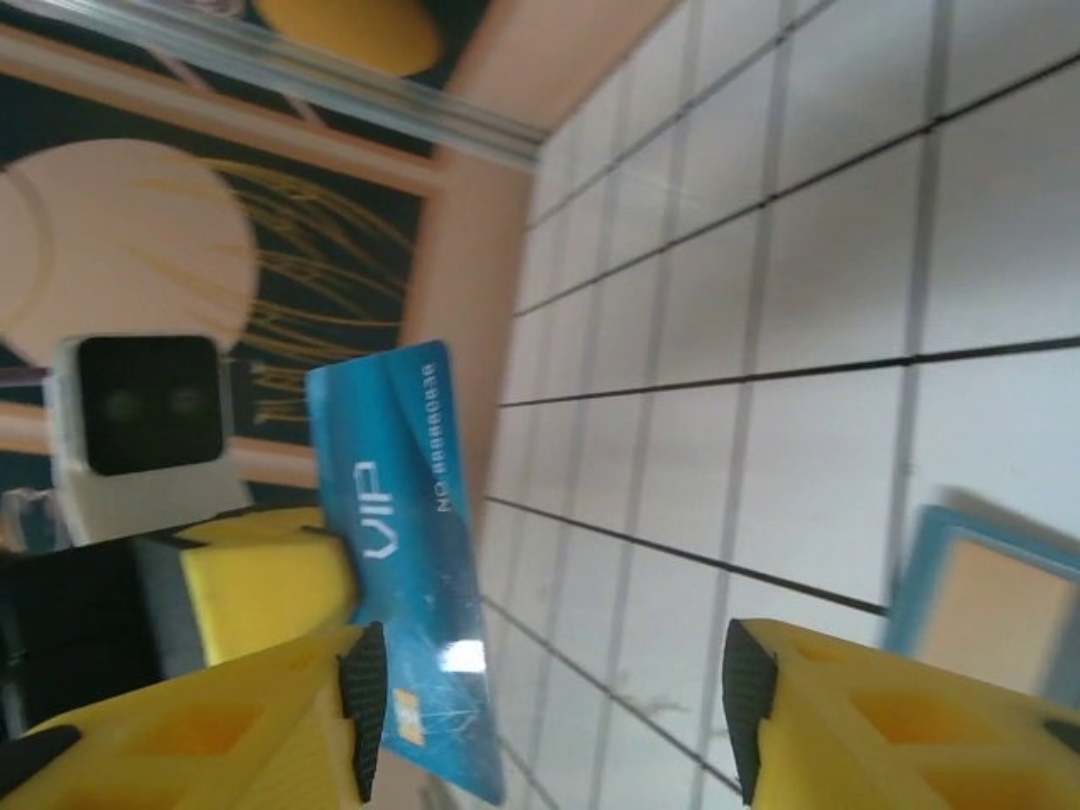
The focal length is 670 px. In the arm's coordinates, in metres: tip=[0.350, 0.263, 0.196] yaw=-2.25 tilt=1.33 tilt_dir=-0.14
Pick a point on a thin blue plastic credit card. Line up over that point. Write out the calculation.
Thin blue plastic credit card: at (414, 559)
Where the gripper would land: right of the image
Gap right in the image ≈ -0.041 m
Gap up in the image ≈ 0.025 m
Image right, in the arm's axes = (cos(yaw), sin(yaw)) = (cos(-2.25), sin(-2.25)) = (-0.628, -0.778)
Image up, in the arm's axes = (-sin(yaw), cos(yaw)) = (0.778, -0.628)
Move = gap right * image right + gap up * image up = -0.041 * (-0.628, -0.778) + 0.025 * (0.778, -0.628) = (0.045, 0.016) m
New position = tip + move = (0.350, 0.263) + (0.045, 0.016) = (0.395, 0.279) m
Distance to move = sqrt(0.045^2 + 0.016^2) = 0.048 m
Lined up to begin with (within 0.02 m)? 0.048 >= 0.02, so no
